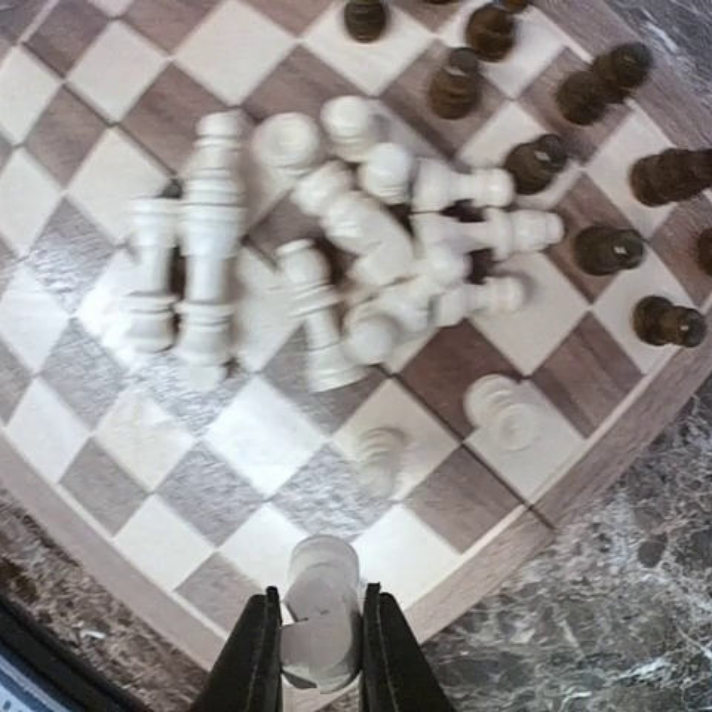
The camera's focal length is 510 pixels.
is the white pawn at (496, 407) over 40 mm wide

No.

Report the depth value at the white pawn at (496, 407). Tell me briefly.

Roughly 146 mm.

